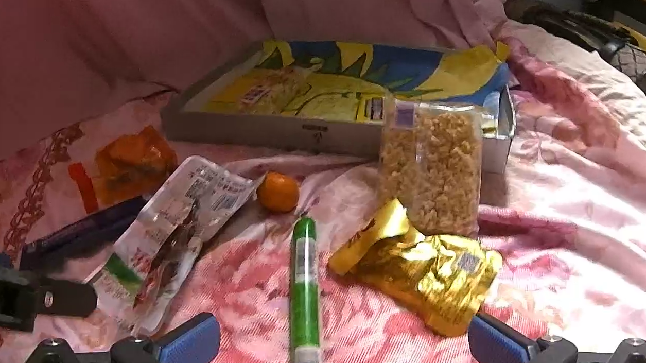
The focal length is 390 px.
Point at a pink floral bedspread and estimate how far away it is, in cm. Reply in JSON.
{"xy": [615, 248], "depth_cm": 25.7}
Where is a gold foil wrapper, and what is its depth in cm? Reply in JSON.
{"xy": [441, 278], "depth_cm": 23.3}
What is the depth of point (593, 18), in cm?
48.3
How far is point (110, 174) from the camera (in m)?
0.289
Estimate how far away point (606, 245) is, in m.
0.260
